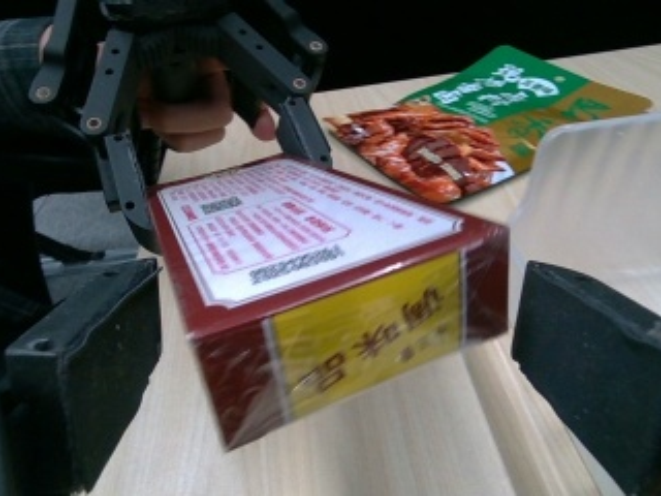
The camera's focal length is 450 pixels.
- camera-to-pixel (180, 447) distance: 20 centimeters
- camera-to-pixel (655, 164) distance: 22 centimeters
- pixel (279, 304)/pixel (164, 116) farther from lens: pixel (164, 116)
